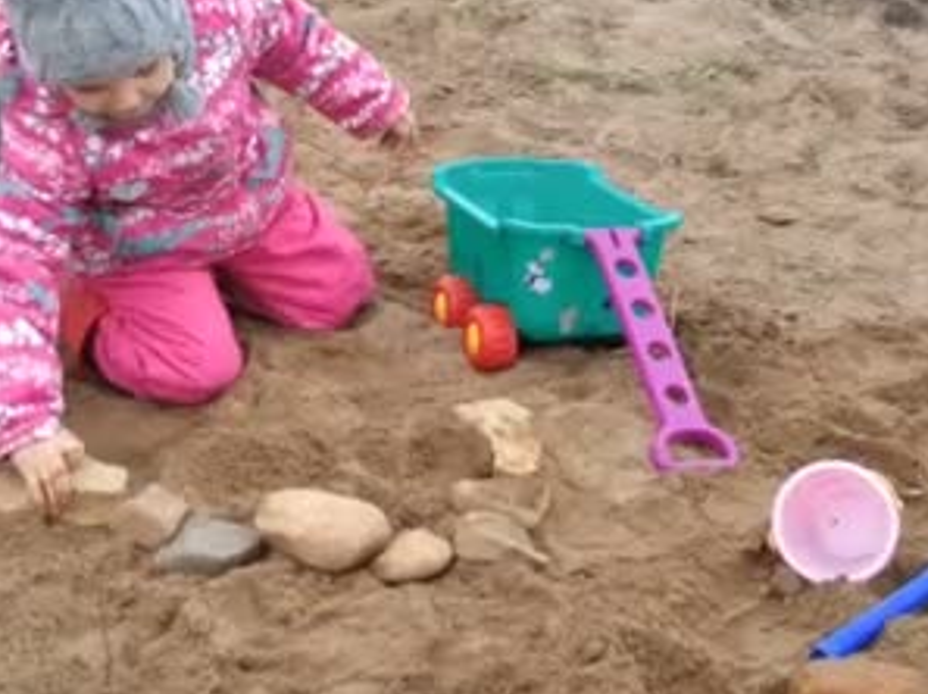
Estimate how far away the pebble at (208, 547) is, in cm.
253.9
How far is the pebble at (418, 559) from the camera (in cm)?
249.6
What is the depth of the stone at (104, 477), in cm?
267.0
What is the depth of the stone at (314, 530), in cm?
252.3
